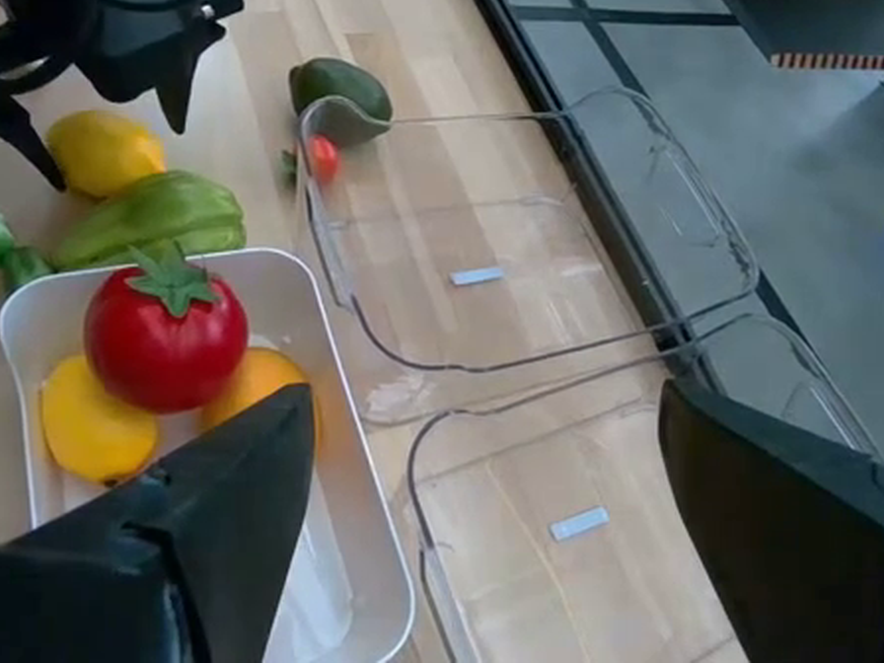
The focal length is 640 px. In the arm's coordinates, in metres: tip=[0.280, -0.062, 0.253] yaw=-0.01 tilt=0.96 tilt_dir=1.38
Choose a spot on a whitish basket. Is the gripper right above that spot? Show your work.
Whitish basket: at (352, 468)
Where the gripper would land: (306, 619)
Error right in the picture ≈ 0.008 m
Error up in the picture ≈ 0.058 m
Picture right, in the arm's axes = (cos(yaw), sin(yaw)) = (cos(-0.01), sin(-0.01)) = (1.000, -0.010)
Picture up, in the arm's axes = (-sin(yaw), cos(yaw)) = (0.010, 1.000)
Move = error right * picture right + error up * picture up = 0.008 * (1.000, -0.010) + 0.058 * (0.010, 1.000) = (0.009, 0.058) m
Goal = tip + move = (0.280, -0.062) + (0.009, 0.058) = (0.289, -0.004) m
Distance to move = sqrt(0.009^2 + 0.058^2) = 0.059 m
Lined up (within 0.02 m)? 0.059 >= 0.02, so no
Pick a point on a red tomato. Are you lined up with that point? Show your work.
Red tomato: at (164, 334)
Where the gripper would land: (306, 619)
Error right in the picture ≈ -0.079 m
Error up in the picture ≈ 0.089 m
Picture right, in the arm's axes = (cos(yaw), sin(yaw)) = (cos(-0.01), sin(-0.01)) = (1.000, -0.010)
Picture up, in the arm's axes = (-sin(yaw), cos(yaw)) = (0.010, 1.000)
Move = error right * picture right + error up * picture up = -0.079 * (1.000, -0.010) + 0.089 * (0.010, 1.000) = (-0.078, 0.090) m
Goal = tip + move = (0.280, -0.062) + (-0.078, 0.090) = (0.202, 0.028) m
Distance to move = sqrt((-0.078)^2 + 0.090^2) = 0.119 m
Lined up (within 0.02 m)? 0.119 >= 0.02, so no
